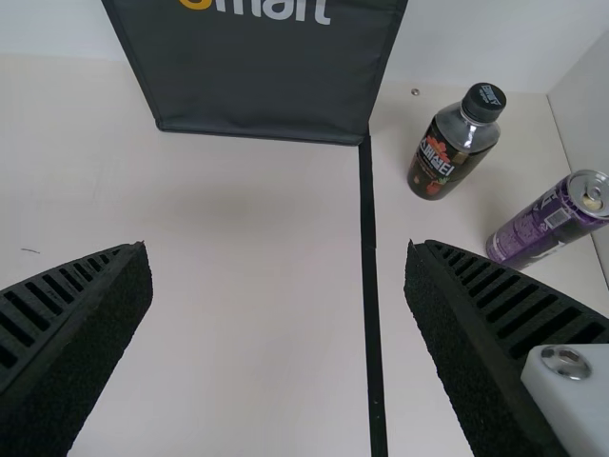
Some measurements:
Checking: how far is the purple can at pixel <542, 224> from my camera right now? 0.384 metres
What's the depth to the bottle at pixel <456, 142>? 0.408 metres
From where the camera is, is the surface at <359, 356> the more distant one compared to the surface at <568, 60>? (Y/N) N
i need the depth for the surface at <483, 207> 0.516 metres
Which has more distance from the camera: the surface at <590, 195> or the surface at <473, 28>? the surface at <473, 28>
